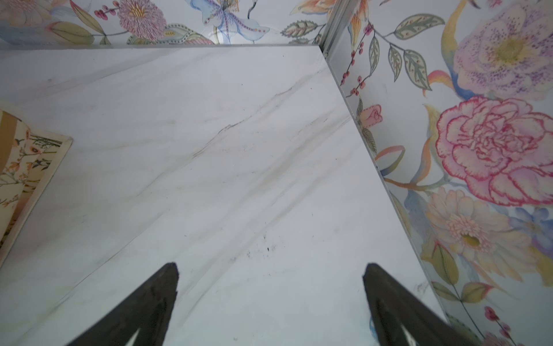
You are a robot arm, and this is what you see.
What's the z-distance of point (362,277) from the camera?

It's about 320 mm away.

What's the z-distance of point (378,332) from the camera?

It's about 84 mm away.

What's the z-distance of point (419,319) from the camera?

It's about 62 mm away.

What's the z-distance of point (113,58) from the camera?

It's about 404 mm away.

What's the z-distance of point (298,258) from the camera?

It's about 315 mm away.

What's the z-distance of point (131,49) from the camera?

It's about 422 mm away.

depth from camera for point (327,69)

Close to 515 mm.

